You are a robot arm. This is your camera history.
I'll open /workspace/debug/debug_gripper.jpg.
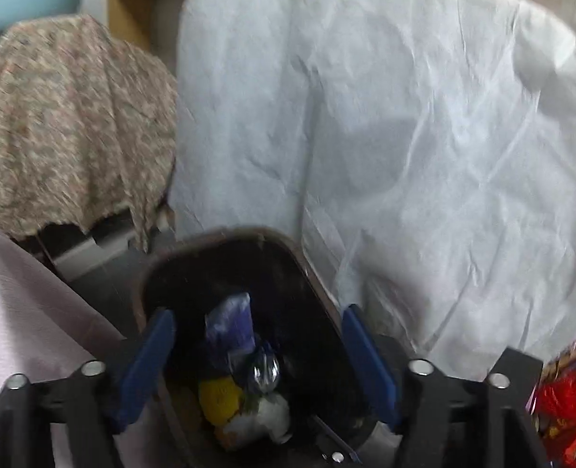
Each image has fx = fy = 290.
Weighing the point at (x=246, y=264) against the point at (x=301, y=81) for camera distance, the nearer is the point at (x=301, y=81).
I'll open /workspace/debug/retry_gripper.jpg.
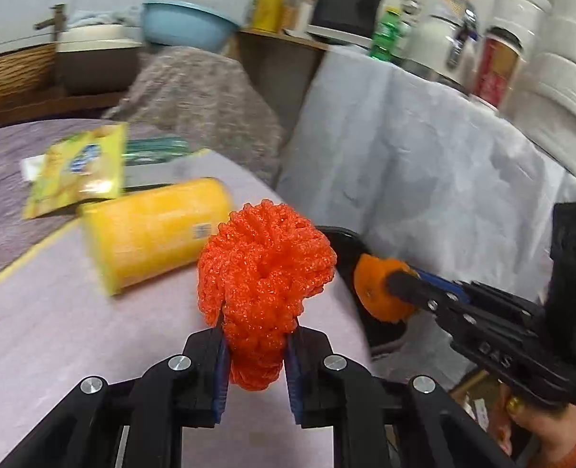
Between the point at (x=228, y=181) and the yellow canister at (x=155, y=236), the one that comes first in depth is the yellow canister at (x=155, y=236).
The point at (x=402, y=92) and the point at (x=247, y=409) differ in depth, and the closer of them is the point at (x=247, y=409).
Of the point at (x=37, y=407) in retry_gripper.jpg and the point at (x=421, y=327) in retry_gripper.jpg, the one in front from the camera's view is the point at (x=37, y=407) in retry_gripper.jpg.
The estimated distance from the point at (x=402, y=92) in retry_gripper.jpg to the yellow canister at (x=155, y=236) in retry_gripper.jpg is 23 in.
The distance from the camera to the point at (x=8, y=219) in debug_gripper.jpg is 18 in.
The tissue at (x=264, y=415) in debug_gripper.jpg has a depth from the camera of 17 in.
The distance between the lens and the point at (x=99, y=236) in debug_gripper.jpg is 31 in.
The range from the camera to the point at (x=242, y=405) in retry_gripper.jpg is 6 in.
